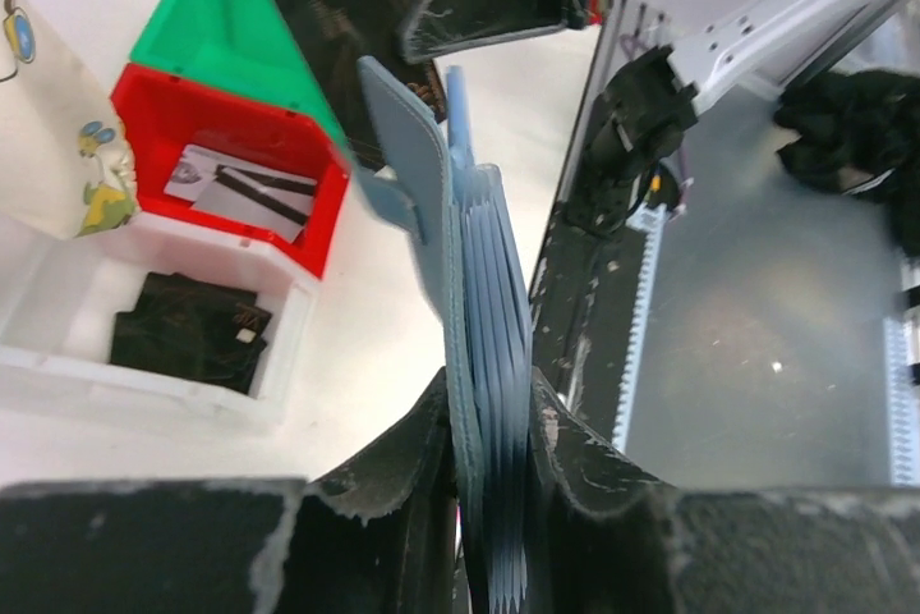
Query: Lateral shift needed to align the end effector with the white bin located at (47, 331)? Round it. Reply in plain English.
Result: My estimate is 12 in left.
Query: Along the direction of approach, how far does the black card located at (344, 31) lie ahead of the tips? Round it. Reply in plain English.
Result: Around 5 in to go.
Query: Which way should the end effector shift to line up with the black card located at (344, 31), left or right? Reply in plain English.
Result: Left, as far as I can tell.
